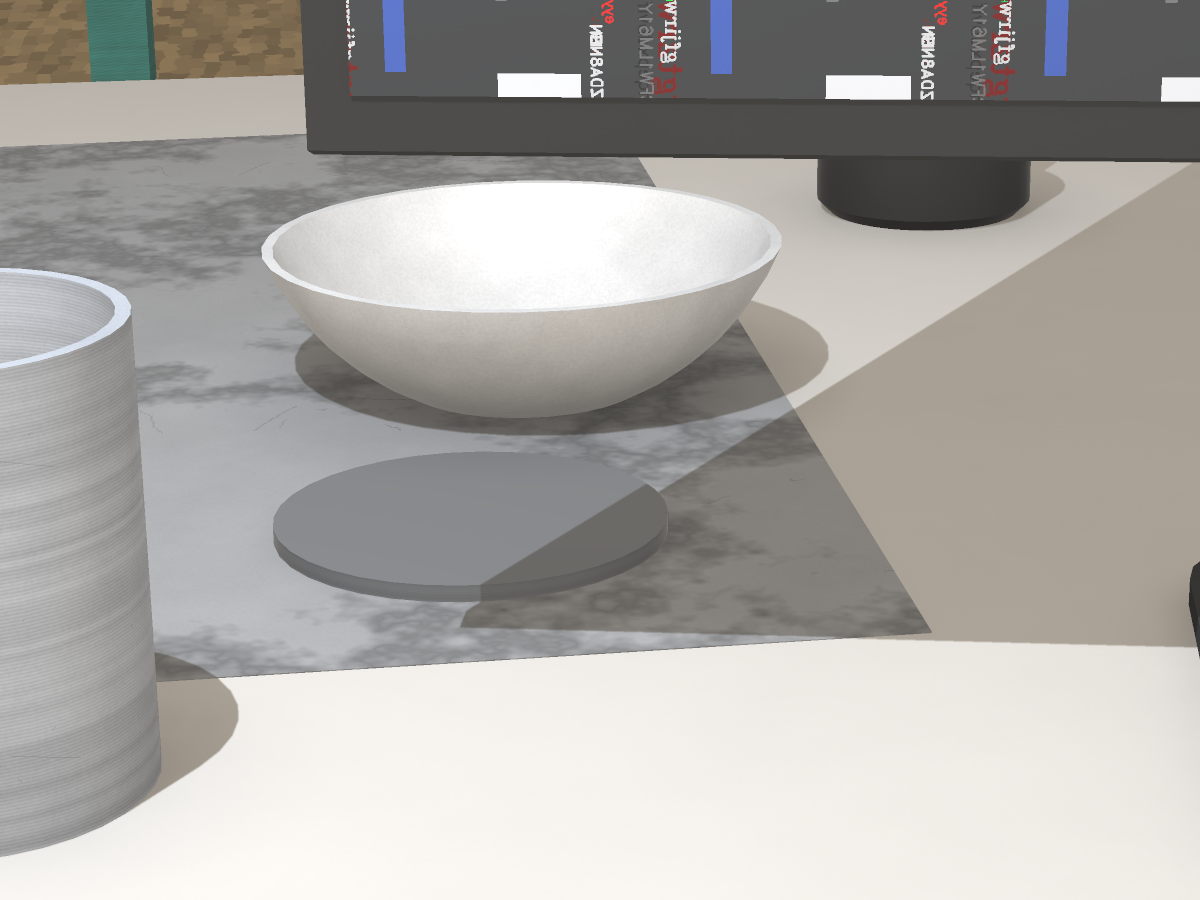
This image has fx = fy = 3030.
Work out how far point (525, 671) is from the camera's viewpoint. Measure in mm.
642
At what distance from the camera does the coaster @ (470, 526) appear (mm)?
715
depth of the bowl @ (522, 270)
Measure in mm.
883
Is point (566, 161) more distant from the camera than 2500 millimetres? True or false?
False
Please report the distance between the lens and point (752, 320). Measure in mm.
893
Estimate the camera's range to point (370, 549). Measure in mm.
702
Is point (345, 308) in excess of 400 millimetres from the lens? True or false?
True
